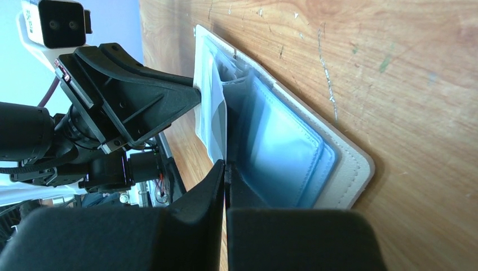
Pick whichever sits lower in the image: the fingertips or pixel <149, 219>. pixel <149, 219>
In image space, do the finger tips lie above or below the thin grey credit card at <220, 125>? below
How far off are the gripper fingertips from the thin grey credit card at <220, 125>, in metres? 0.026 m
